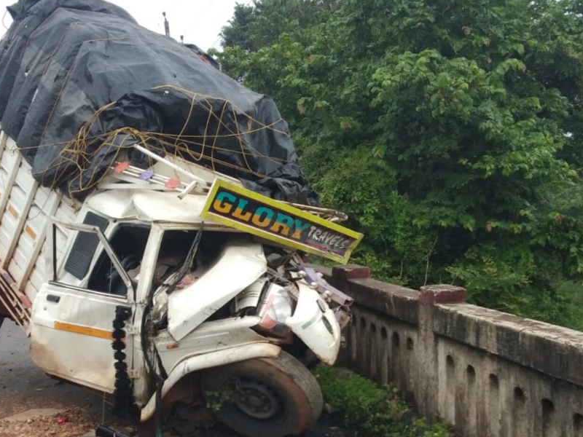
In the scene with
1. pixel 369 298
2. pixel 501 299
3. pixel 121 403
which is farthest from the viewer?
pixel 501 299

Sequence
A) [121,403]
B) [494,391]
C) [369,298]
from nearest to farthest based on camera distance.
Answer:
1. [494,391]
2. [121,403]
3. [369,298]

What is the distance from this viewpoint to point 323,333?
5475 mm

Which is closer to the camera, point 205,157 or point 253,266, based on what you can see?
point 253,266

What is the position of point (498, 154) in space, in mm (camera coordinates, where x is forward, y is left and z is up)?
(10427, -2795, 874)

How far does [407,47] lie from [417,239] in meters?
2.89

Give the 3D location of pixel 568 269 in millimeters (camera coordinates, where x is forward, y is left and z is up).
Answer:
(10933, -3920, -717)

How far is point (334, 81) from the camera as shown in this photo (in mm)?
12302

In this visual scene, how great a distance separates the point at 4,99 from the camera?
8.56m

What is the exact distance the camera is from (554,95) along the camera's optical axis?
12.2 m

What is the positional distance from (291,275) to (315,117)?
649 cm

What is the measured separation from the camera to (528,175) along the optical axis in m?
10.1

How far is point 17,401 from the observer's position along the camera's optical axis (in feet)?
25.0

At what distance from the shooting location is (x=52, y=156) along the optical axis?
7.00 m

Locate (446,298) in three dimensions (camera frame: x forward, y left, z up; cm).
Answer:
(599, -121, -62)

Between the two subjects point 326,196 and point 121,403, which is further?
point 326,196

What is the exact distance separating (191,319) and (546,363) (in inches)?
94.6

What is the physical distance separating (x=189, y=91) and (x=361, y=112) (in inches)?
190

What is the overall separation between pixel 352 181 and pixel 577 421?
6.67 meters

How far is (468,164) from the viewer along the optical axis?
1051 centimetres

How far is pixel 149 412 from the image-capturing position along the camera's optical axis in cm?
582

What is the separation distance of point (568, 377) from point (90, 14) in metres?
6.85
